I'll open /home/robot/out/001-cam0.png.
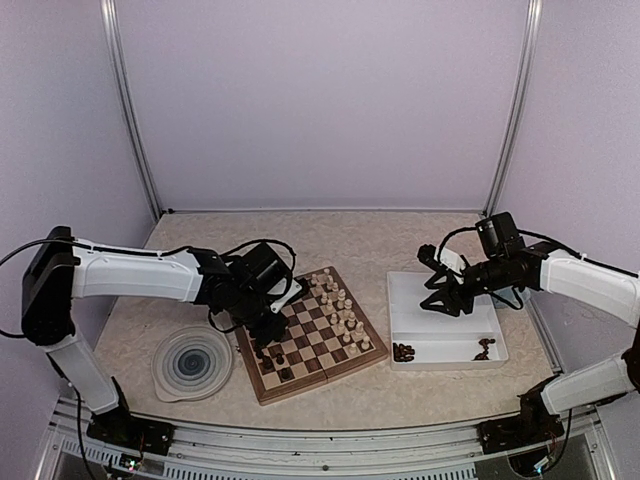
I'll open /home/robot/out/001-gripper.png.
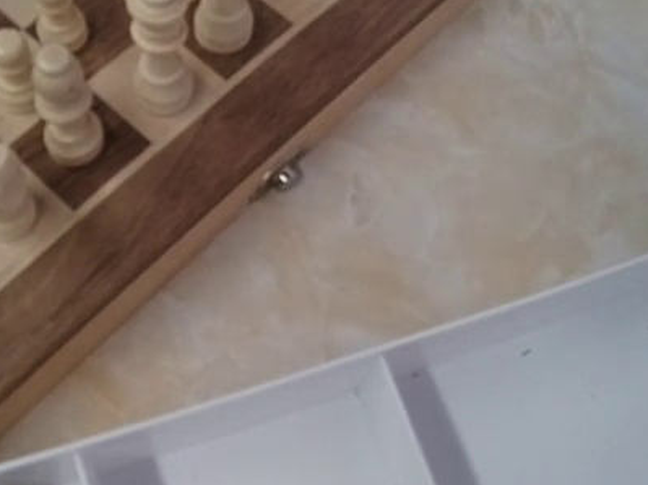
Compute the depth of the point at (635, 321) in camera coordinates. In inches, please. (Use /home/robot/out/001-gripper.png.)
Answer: 10.0
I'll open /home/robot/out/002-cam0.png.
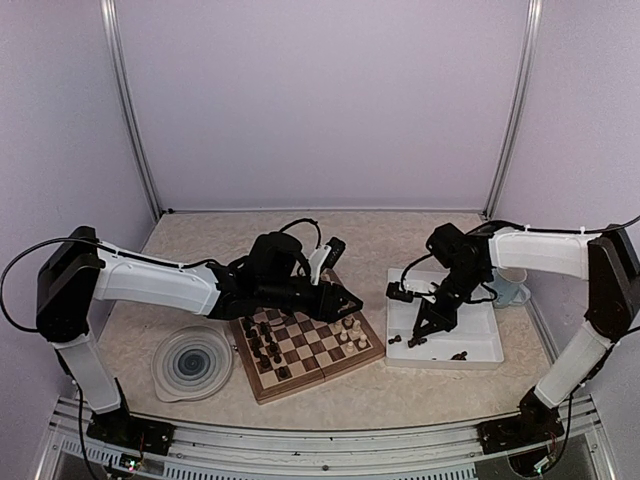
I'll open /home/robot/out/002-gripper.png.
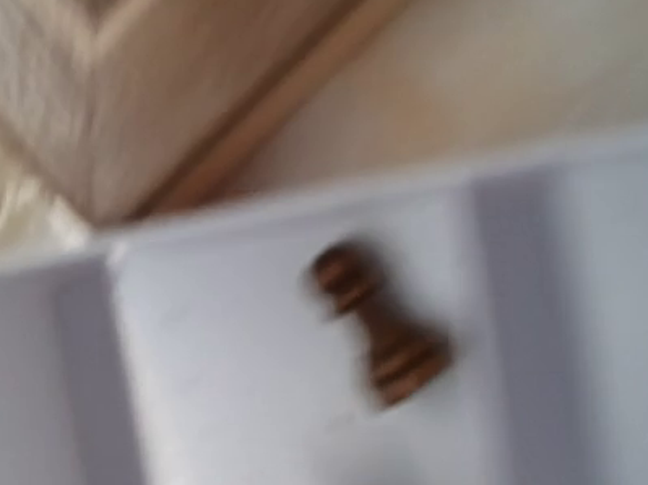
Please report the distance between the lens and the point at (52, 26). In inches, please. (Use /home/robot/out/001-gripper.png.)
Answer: 9.1
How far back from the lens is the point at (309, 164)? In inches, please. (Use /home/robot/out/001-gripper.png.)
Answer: 10.5
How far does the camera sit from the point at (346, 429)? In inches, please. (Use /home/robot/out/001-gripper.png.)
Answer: 9.1
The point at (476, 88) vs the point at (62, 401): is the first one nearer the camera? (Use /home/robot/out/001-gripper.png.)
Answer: No.
